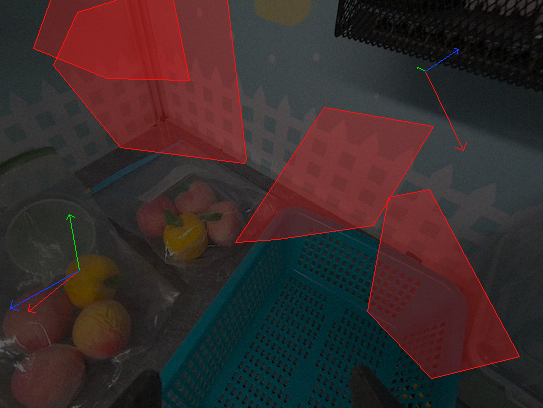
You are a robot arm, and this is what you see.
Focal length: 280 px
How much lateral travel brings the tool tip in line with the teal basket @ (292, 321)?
Right: 5.6cm.

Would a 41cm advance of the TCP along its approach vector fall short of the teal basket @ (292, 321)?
Nope.

